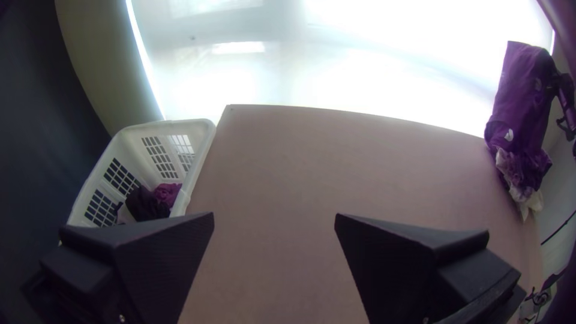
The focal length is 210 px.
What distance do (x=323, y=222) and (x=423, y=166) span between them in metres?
0.318

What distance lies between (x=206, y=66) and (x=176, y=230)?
71.3cm

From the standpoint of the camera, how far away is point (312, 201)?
0.384 m

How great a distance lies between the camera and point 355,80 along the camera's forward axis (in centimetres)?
60.7

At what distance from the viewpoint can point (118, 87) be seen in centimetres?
73.7

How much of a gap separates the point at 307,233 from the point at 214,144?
299mm

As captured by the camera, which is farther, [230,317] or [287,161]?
[287,161]

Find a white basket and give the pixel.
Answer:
(205,141)

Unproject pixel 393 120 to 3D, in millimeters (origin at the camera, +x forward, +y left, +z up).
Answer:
(537, -359, 137)

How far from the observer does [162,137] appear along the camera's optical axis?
0.572 metres

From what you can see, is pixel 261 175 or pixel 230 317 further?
pixel 261 175

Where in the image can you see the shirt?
[520,99]

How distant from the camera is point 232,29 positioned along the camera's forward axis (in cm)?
53.5

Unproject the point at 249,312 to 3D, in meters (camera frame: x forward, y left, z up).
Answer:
(0.259, 0.037, -0.225)

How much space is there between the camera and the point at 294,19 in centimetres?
49.2

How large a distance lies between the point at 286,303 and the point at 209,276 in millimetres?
132

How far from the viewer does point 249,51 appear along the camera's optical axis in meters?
0.591

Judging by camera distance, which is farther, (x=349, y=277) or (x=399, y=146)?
(x=399, y=146)

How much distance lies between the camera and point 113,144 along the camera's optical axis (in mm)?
536
